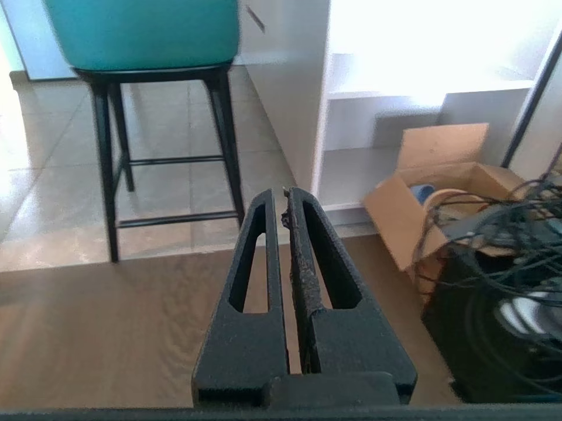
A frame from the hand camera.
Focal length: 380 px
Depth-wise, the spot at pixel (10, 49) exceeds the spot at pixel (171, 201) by 0.84 m.
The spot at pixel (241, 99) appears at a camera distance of 2.06 m.
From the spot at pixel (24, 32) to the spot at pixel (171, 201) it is 1.68 m.
